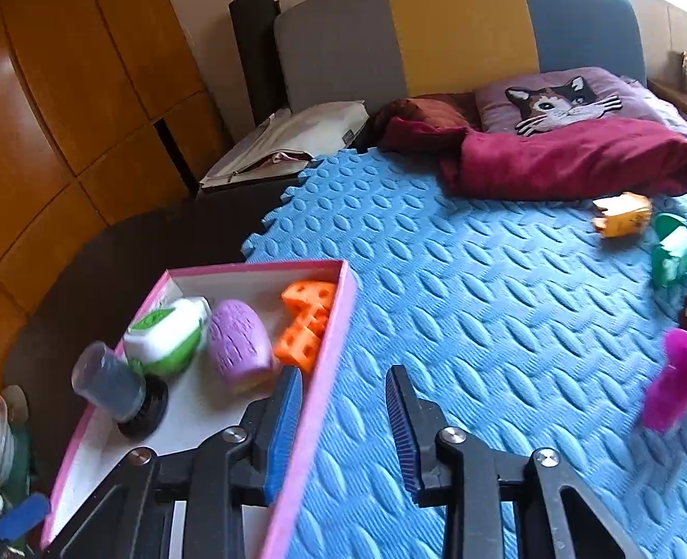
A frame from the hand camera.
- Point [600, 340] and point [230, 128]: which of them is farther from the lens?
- point [230, 128]
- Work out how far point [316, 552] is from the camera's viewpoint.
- 11.7 cm
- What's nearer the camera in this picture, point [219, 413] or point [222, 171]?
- point [219, 413]
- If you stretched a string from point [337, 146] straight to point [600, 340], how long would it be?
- 54.9 cm
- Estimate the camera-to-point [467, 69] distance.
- 66.6 cm
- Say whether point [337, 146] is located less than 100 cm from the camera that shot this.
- yes
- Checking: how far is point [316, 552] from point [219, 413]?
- 10.9 cm
